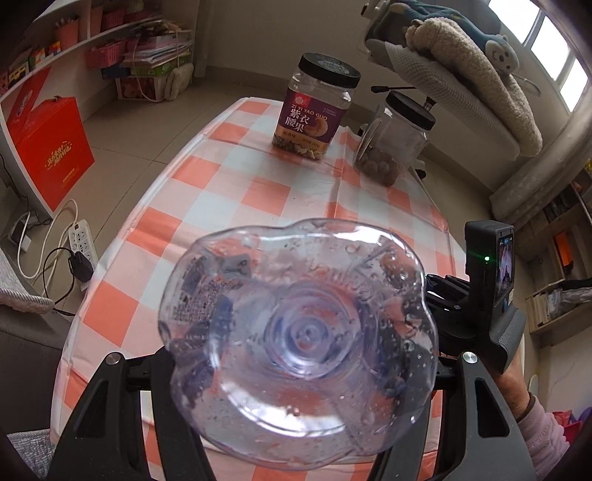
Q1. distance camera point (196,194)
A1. 284mm

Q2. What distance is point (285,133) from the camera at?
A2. 342mm

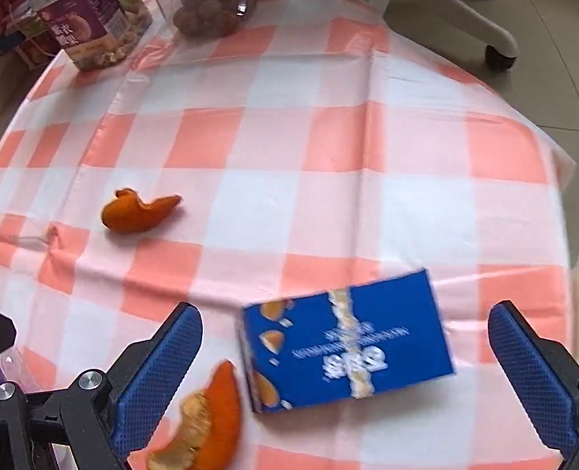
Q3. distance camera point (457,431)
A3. 147mm

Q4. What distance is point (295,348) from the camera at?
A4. 164mm

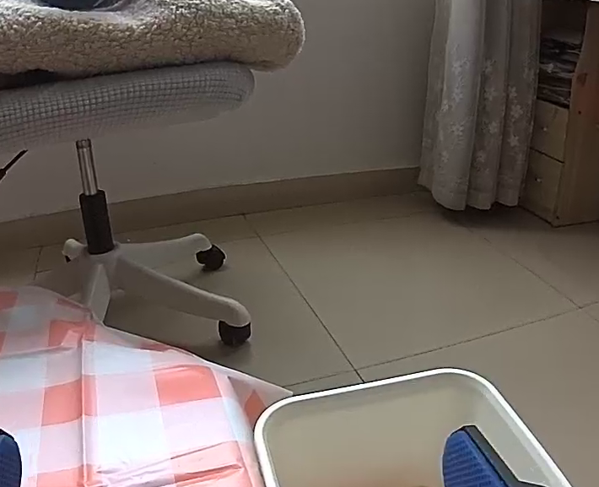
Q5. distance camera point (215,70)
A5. 683mm

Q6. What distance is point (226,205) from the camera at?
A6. 1519mm

